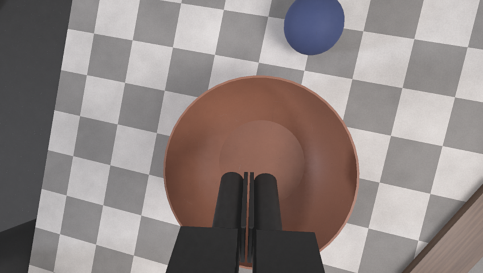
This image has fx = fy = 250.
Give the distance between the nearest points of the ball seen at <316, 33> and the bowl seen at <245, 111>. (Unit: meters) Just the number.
0.03

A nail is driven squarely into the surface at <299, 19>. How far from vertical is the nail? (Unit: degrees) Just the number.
35

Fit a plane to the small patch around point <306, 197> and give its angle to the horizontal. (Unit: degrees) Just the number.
46

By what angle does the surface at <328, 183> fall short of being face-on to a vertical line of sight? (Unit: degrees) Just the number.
58

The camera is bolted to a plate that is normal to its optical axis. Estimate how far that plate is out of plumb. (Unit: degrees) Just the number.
82

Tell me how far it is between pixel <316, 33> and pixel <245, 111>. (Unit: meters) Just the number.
0.08

